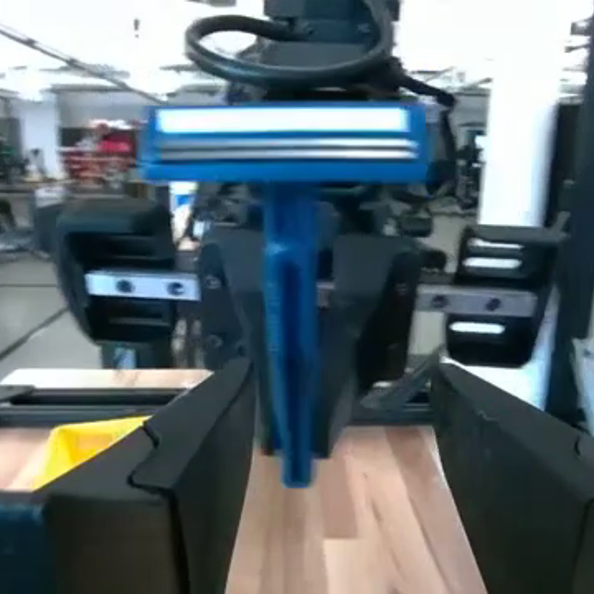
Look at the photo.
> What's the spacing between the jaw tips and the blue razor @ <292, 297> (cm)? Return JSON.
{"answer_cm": 2.3}
